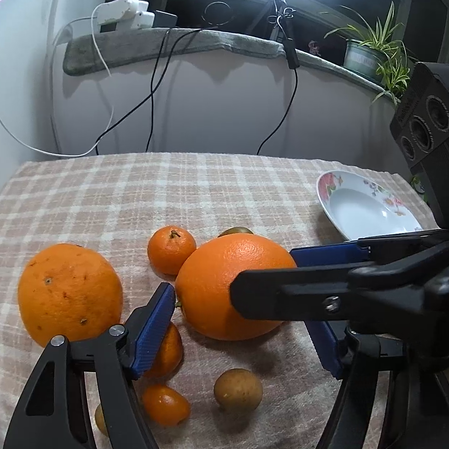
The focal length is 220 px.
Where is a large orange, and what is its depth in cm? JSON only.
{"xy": [204, 279], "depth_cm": 10.5}
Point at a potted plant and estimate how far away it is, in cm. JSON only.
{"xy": [363, 62], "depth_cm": 39.9}
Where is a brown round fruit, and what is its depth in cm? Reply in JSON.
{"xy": [238, 390], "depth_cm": 9.1}
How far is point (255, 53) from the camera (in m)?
0.324
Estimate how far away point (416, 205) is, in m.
0.360
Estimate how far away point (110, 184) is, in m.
0.222
